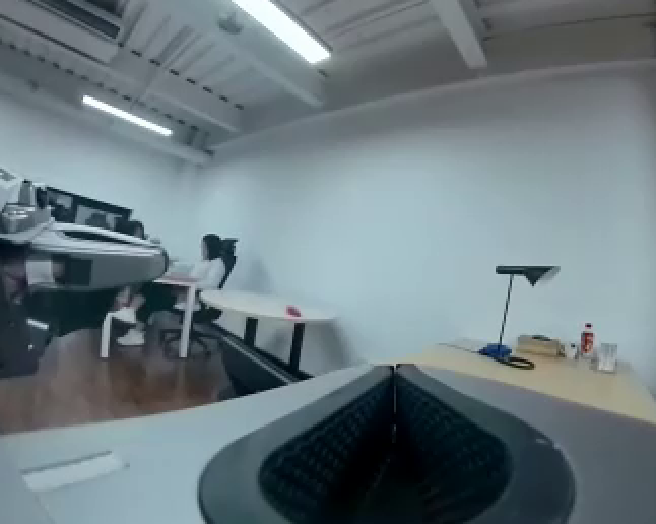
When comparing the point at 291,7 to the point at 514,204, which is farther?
the point at 291,7

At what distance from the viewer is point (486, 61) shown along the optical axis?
1.72 meters

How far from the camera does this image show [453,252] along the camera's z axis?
1989mm

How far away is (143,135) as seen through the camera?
453.7 centimetres

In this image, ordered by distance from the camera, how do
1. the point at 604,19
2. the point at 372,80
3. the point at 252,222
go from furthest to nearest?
the point at 252,222 > the point at 372,80 > the point at 604,19

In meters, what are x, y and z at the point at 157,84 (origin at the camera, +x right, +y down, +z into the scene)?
(-2.233, -2.101, 3.333)

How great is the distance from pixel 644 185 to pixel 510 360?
1.30 meters

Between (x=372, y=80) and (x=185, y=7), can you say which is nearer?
(x=185, y=7)

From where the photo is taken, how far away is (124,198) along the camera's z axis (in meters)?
4.77

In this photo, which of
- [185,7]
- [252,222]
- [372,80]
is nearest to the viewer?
[185,7]

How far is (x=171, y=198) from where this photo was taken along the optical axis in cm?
528.8

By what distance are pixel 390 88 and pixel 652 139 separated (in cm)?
207.5

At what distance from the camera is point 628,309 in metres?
1.20

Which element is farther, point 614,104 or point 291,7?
point 291,7

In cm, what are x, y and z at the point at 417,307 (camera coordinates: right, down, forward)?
(63.7, 34.4, 216.0)

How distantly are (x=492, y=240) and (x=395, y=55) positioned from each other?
1.87 m

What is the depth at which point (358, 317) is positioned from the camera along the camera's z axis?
2528mm

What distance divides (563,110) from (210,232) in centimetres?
455.7

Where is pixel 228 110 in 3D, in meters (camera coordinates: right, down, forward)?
(-1.480, -2.074, 4.024)

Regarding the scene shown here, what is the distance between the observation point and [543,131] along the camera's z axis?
155.2 cm

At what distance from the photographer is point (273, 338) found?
10.554ft

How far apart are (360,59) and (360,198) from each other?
134.5cm

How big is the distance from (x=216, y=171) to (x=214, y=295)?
313.3 cm
